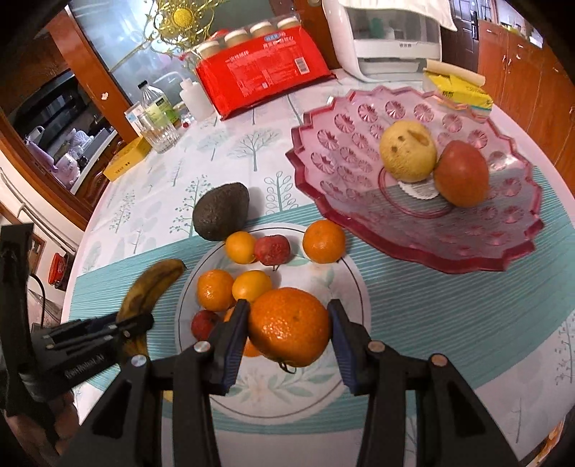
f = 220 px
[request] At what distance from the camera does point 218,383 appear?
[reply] 64 millimeters.
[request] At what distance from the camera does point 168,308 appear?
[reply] 228 millimeters.
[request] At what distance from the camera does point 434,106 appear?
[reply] 206 millimeters.
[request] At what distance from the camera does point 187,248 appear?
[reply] 265 millimeters.
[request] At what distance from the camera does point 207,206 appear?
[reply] 212 millimeters.
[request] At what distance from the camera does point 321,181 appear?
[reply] 190 millimeters.
